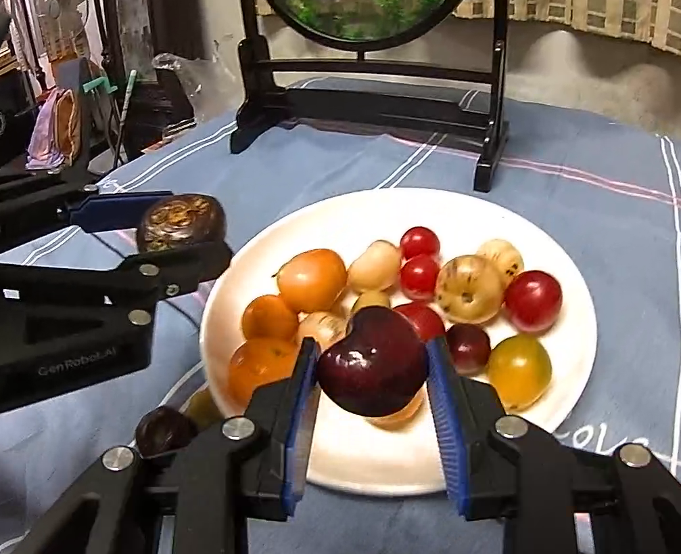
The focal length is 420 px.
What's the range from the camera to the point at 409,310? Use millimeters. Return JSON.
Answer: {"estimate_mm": 238}
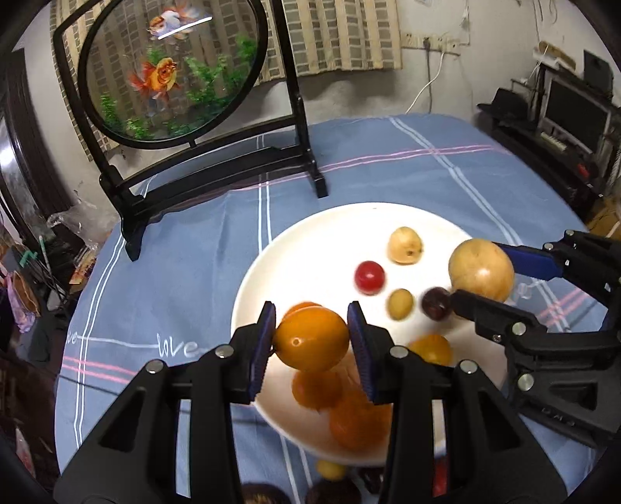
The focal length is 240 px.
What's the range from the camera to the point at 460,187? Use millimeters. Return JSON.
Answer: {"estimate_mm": 298}
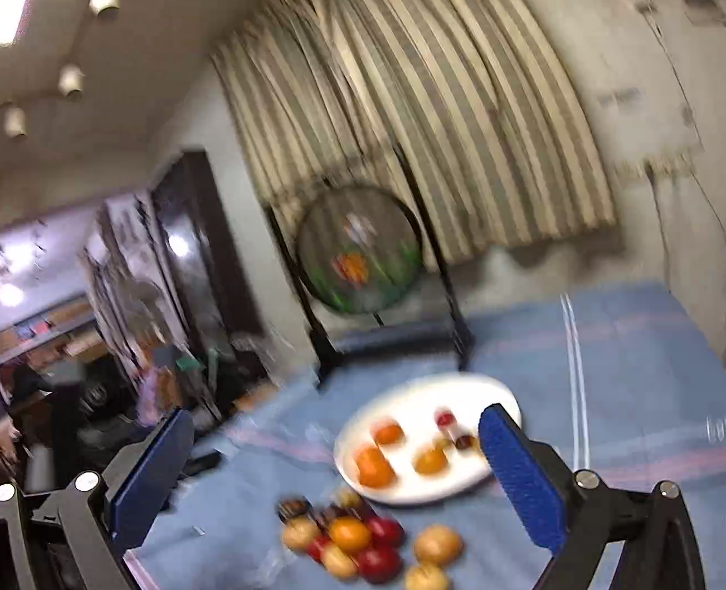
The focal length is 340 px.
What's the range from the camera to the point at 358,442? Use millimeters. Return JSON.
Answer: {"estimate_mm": 484}
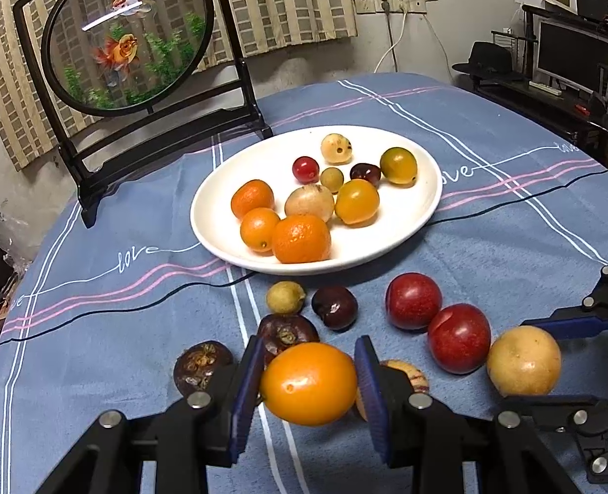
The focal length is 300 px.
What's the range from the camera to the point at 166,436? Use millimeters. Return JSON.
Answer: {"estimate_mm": 59}
